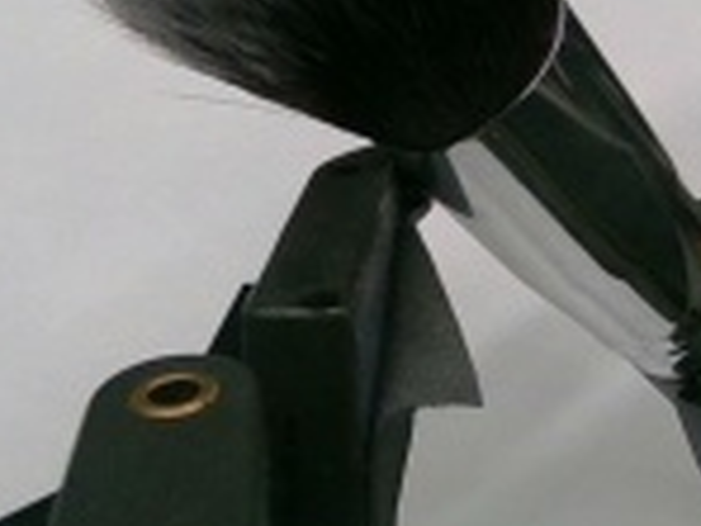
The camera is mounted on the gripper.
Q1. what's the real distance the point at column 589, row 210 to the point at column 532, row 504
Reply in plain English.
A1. 0.140 metres or so.

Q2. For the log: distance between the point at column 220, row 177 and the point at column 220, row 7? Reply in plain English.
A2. Somewhere around 0.199 metres.

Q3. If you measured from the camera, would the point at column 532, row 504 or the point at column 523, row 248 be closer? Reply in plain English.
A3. Pretty sure it's the point at column 523, row 248.

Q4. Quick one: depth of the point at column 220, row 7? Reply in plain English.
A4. I'd estimate 0.073 metres.

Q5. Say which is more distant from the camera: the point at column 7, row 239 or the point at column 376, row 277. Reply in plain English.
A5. It's the point at column 7, row 239.

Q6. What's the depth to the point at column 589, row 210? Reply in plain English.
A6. 0.097 metres from the camera.

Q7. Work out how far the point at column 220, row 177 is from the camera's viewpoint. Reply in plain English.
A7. I'd say 0.271 metres.

